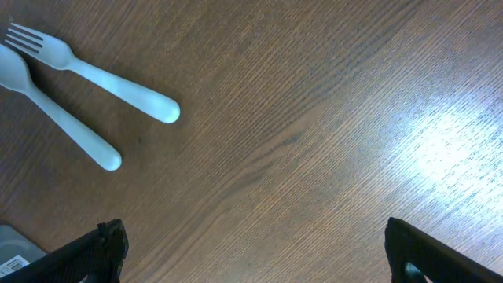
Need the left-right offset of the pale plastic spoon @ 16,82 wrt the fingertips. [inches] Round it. Left: 8 inches
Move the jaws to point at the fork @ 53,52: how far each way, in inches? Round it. Left: 7 inches / up: 2 inches
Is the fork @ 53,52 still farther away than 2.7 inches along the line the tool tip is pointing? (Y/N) Y
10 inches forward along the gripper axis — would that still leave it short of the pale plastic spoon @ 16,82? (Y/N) N
